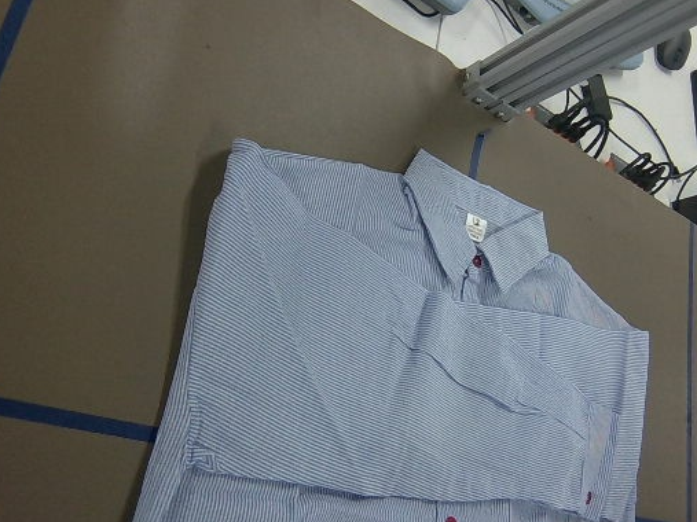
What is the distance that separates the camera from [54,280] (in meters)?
0.401

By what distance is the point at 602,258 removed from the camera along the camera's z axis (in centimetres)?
72.7

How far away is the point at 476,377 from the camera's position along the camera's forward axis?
0.574m

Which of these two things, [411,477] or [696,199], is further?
[696,199]

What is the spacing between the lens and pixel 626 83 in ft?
3.372

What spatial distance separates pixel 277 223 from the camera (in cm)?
49.3

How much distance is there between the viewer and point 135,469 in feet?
1.327

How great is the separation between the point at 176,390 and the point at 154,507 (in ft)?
0.237

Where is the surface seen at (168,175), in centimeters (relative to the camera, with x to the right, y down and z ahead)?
(-12.6, -6.0, 45.6)

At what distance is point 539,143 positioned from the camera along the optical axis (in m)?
0.700

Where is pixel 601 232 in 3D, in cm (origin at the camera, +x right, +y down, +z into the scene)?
(29.6, -3.3, 73.7)

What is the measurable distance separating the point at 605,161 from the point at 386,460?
0.631 metres

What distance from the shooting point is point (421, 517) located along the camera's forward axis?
1.674ft

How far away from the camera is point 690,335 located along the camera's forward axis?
80.3 centimetres

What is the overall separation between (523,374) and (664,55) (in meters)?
0.776

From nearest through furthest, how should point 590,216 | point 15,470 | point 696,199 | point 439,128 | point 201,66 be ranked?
point 15,470 < point 201,66 < point 439,128 < point 590,216 < point 696,199

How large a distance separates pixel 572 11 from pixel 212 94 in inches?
12.03

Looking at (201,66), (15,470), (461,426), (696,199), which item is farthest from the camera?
(696,199)

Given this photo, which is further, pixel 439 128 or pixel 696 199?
pixel 696 199

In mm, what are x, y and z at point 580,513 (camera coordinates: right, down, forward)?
(228, 247, 611)

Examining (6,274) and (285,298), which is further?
(285,298)

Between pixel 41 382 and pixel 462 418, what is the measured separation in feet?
1.099

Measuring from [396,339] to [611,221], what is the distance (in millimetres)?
368
